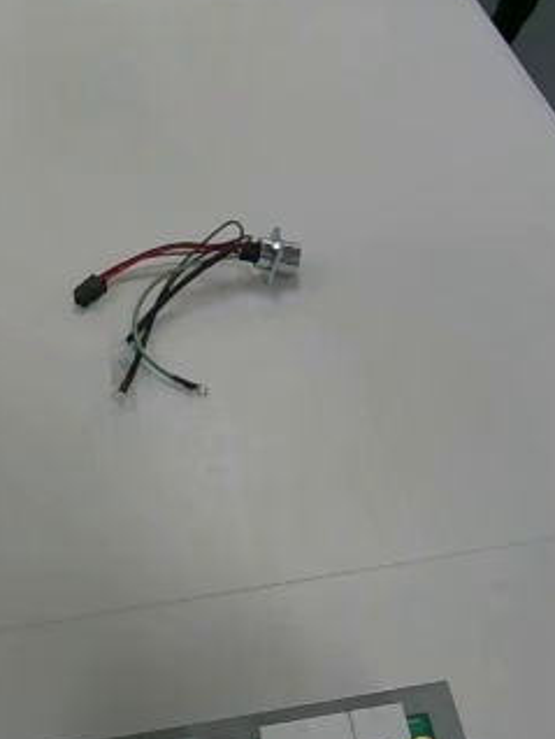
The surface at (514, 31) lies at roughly 128.9 centimetres from the camera.
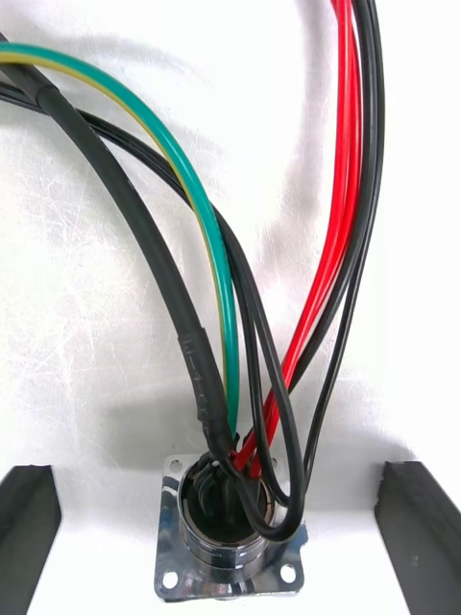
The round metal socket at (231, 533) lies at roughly 8.7 centimetres from the camera.
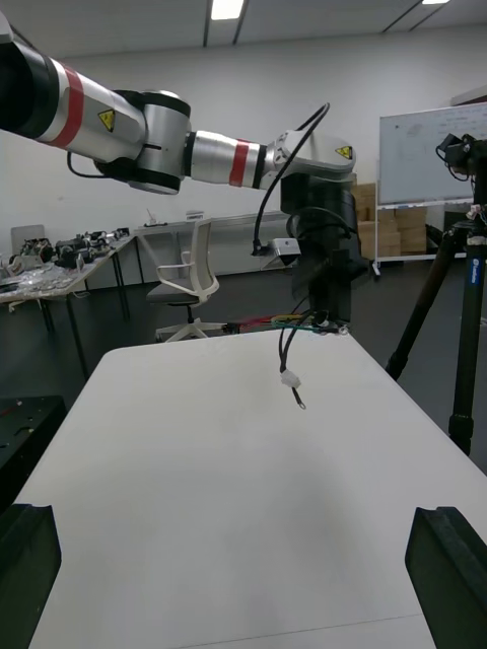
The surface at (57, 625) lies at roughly 43.1 centimetres from the camera.
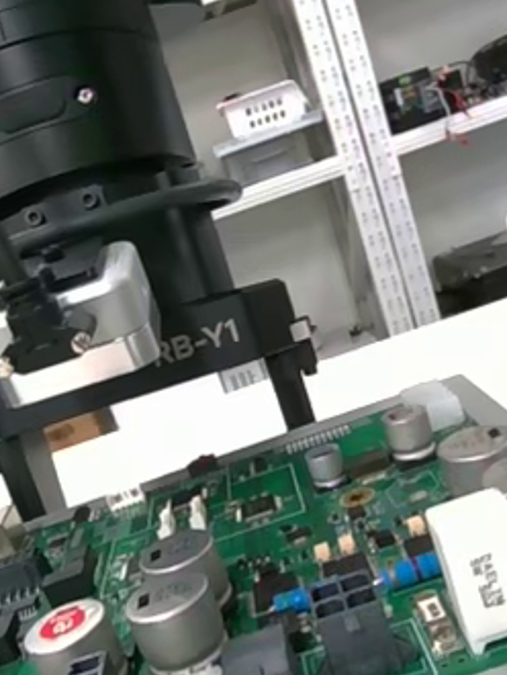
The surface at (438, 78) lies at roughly 260.3 centimetres from the camera.
